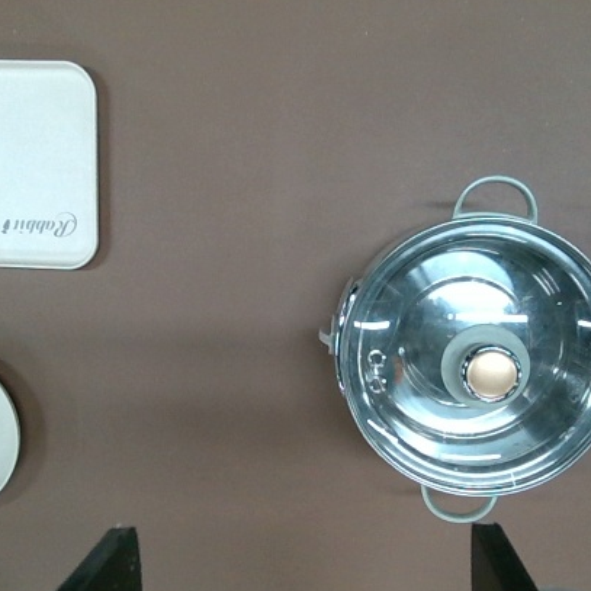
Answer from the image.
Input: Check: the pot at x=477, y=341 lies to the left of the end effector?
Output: no
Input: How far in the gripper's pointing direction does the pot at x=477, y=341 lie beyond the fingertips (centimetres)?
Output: 27.7 cm
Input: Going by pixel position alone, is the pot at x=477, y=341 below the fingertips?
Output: no
